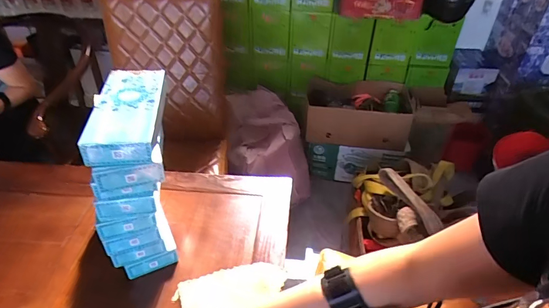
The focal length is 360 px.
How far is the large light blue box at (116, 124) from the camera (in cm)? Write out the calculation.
Endpoints: (121, 69), (121, 164)
Actual size: about 15.6 cm
Size in the image = 164 - 69 = 95 px
Depth = focal length * actual size / size in the image = 360 * 15.6 / 95 = 59.1 cm
